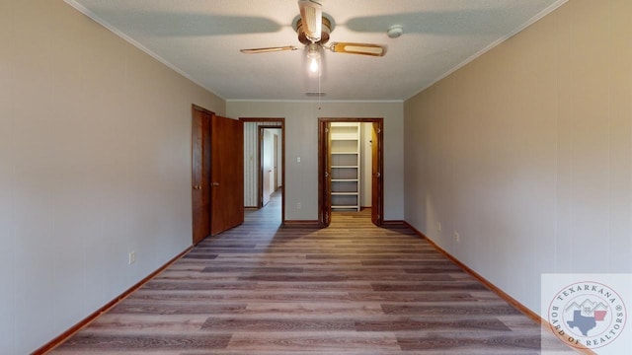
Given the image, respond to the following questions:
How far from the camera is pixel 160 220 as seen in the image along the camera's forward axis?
10.2 ft

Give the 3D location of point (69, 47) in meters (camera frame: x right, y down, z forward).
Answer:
(-1.75, -0.92, 1.94)

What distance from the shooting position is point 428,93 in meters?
4.12

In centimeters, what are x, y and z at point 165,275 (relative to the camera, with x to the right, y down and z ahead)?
(-164, 107, 298)

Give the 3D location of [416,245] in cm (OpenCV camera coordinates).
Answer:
(148, 100, 404)

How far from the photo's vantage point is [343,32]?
7.90 ft

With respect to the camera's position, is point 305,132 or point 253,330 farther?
point 305,132

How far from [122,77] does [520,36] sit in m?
3.48

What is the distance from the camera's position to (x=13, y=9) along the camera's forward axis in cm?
157

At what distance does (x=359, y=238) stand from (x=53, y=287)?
3.59m

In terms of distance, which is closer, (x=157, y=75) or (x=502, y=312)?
(x=502, y=312)

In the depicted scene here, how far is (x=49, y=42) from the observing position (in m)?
1.79

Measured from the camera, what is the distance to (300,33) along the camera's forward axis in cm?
216

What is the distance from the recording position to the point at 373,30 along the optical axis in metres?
2.36

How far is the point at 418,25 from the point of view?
2.26 meters

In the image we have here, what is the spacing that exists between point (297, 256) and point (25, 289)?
2468 millimetres

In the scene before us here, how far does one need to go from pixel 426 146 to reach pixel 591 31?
2539mm

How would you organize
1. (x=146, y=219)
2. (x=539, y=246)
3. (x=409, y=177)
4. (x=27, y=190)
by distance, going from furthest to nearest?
(x=409, y=177), (x=146, y=219), (x=539, y=246), (x=27, y=190)

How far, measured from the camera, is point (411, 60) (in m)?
3.05

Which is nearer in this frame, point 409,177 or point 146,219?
point 146,219

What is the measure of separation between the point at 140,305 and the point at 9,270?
1.03 meters

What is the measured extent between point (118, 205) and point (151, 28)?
61.4 inches

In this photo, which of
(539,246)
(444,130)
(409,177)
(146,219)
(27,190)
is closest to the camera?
(27,190)
